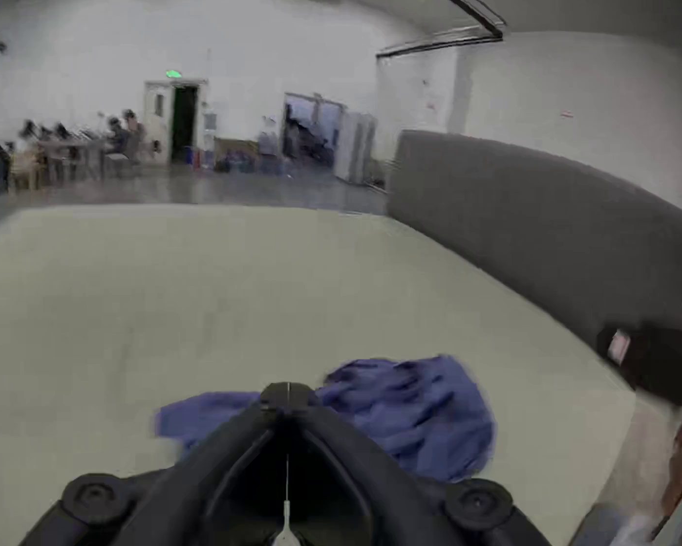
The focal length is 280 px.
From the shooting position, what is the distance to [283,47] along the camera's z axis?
17.745 feet

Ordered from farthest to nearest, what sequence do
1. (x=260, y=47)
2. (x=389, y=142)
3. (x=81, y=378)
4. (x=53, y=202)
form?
(x=389, y=142)
(x=260, y=47)
(x=53, y=202)
(x=81, y=378)

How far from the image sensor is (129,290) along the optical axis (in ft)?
1.53

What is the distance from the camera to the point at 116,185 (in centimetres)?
328.3

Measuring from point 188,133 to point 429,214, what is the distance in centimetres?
687.2

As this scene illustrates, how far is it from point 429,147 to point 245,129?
631.7 cm

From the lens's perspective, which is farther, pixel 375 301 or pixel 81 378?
pixel 375 301

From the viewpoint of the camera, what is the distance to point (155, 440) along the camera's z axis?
0.780ft

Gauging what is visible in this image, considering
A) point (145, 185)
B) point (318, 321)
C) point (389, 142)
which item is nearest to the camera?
point (318, 321)

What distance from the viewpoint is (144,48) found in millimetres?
3876

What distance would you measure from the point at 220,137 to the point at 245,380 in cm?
706.2

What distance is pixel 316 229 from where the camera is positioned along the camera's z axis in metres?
1.08

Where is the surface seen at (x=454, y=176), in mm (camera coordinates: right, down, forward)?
(512, -417, 1130)

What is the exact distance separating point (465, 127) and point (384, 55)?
3148mm

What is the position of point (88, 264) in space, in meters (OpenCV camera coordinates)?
(-0.630, -0.018, 0.499)

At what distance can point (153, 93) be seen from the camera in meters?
4.58

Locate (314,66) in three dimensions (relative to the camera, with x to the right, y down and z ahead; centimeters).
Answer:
(-47.5, -543.0, 599.3)

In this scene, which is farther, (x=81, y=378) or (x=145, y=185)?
(x=145, y=185)

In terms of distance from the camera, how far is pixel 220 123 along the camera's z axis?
18.739ft

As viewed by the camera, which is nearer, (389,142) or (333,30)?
(333,30)

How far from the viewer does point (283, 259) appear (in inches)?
30.16

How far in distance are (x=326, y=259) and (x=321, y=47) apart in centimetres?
771.5

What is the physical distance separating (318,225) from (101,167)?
501.0 centimetres
